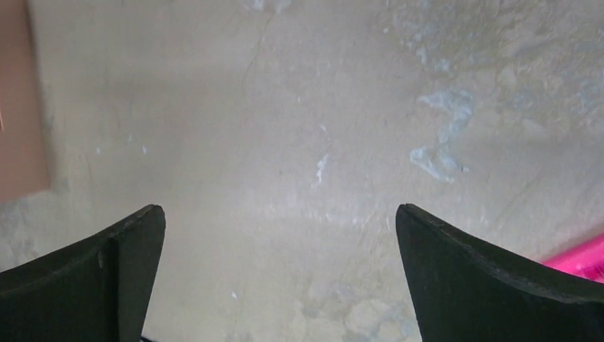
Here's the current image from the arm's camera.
What's the depth of the surface at (449,165) in this frame? Give it in centimeters. Format: JSON
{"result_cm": 25.8}
Find the depth of the surface at (384,85). Give it in centimeters. Format: JSON
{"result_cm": 26.4}
Hey, which is nearer the camera, the surface at (98,276) or the surface at (296,125)? Format: JSON
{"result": "surface at (98,276)"}
What's the camera depth reading for the surface at (266,219)? Give it in centimeters. Format: JSON
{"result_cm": 33.4}
Need the farther of the surface at (300,245) and the surface at (545,147) from the camera. Format: JSON
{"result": "surface at (300,245)"}
